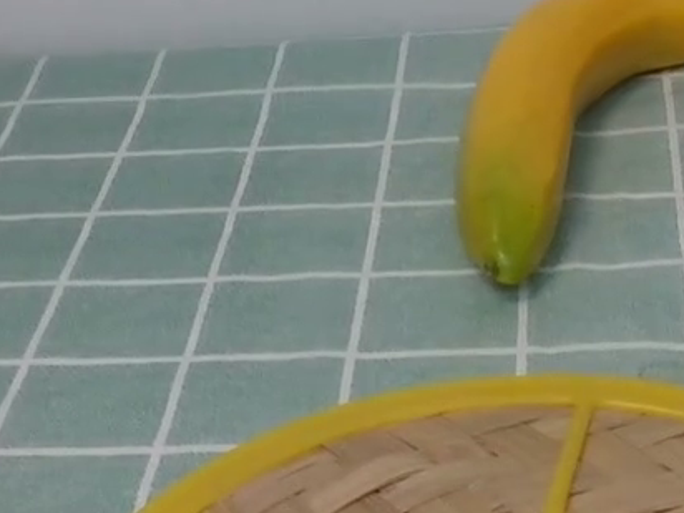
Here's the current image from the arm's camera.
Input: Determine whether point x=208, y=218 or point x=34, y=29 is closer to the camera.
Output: Point x=208, y=218
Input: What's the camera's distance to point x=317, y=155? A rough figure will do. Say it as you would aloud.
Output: Fifty-one centimetres
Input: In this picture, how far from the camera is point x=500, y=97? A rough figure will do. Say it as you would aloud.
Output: Forty-seven centimetres
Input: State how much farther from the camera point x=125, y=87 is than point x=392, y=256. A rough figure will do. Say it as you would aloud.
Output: Twelve centimetres
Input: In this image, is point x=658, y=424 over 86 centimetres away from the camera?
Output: No
